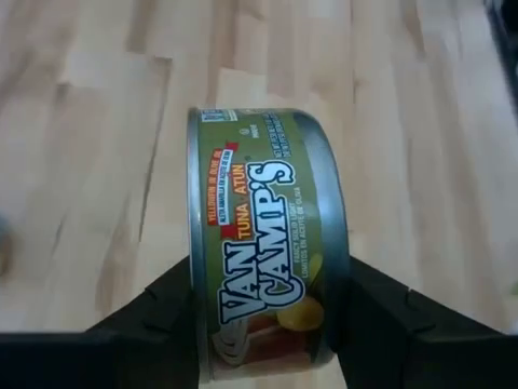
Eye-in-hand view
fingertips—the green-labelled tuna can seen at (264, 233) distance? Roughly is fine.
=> 3 cm
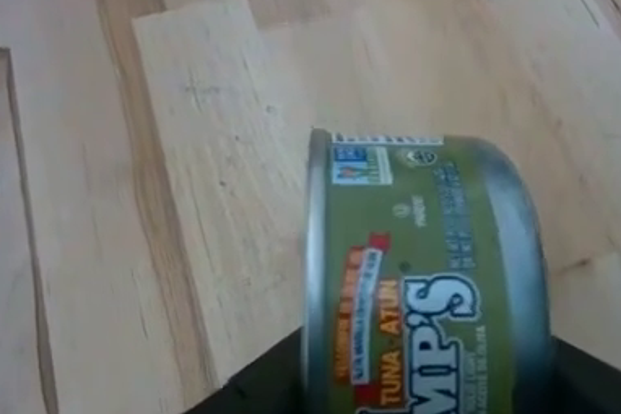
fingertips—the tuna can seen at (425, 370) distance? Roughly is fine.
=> 3 cm
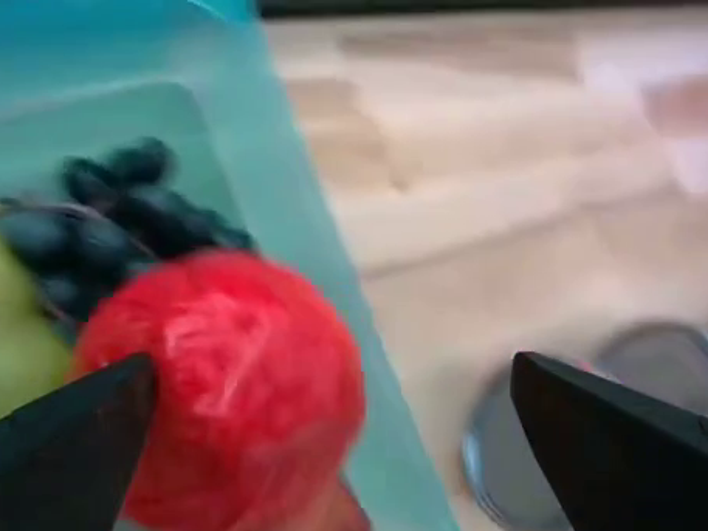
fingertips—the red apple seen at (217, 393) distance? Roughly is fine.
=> 3 cm
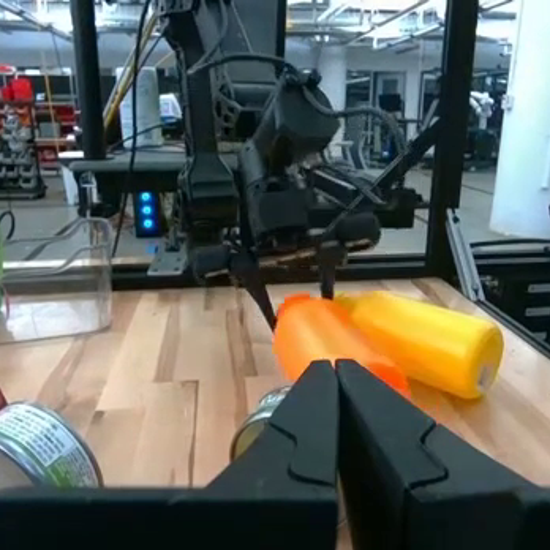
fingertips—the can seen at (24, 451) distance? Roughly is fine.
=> 22 cm
